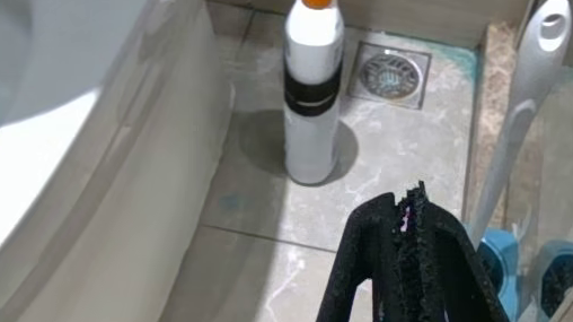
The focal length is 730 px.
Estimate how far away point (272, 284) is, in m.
0.81
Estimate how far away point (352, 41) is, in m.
0.97
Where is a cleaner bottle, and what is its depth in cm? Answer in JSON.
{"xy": [314, 18], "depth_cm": 67.5}
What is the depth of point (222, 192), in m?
0.86
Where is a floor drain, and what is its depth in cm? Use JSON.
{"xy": [389, 77], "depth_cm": 94.6}
